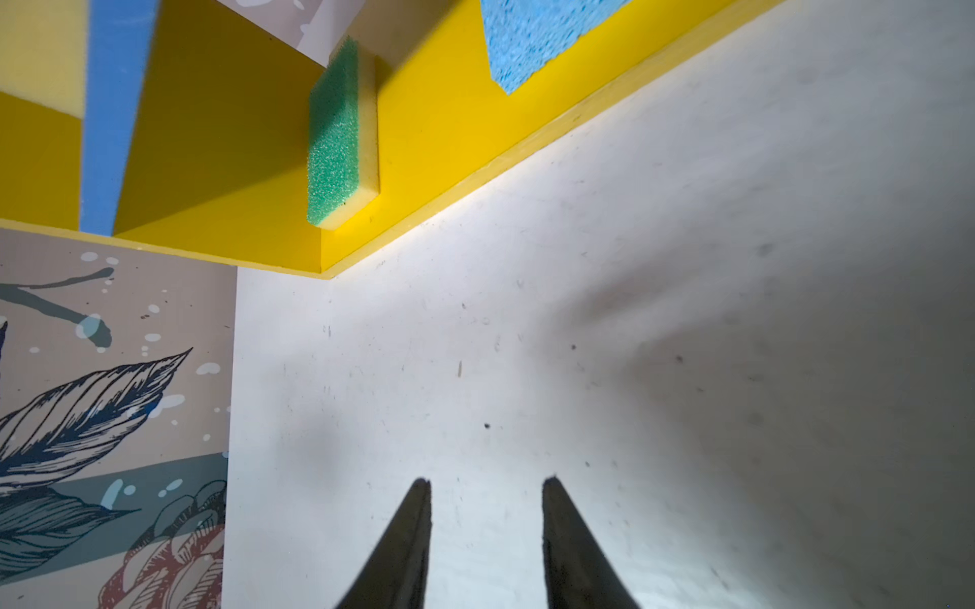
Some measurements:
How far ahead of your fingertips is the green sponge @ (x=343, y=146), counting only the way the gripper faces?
That'd be 190 mm.
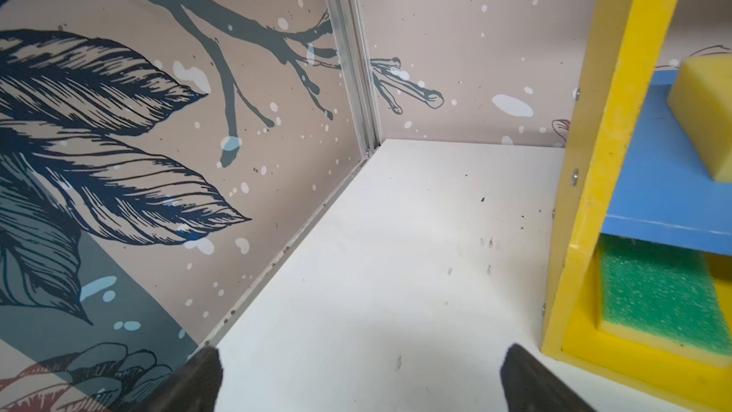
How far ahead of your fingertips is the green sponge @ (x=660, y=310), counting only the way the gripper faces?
That'd be 90 mm.
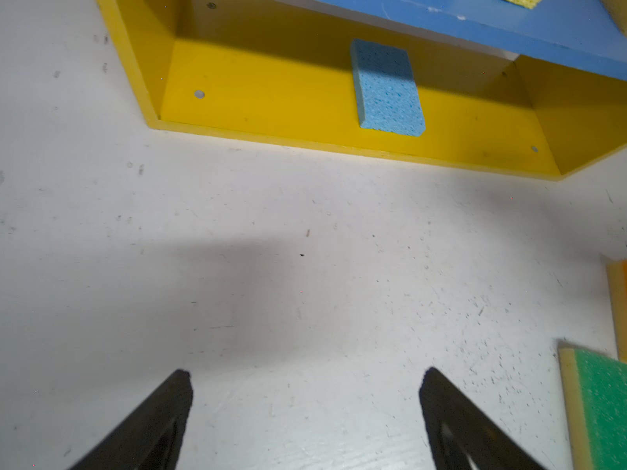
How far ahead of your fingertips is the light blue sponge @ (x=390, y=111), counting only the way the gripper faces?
That'd be 258 mm.
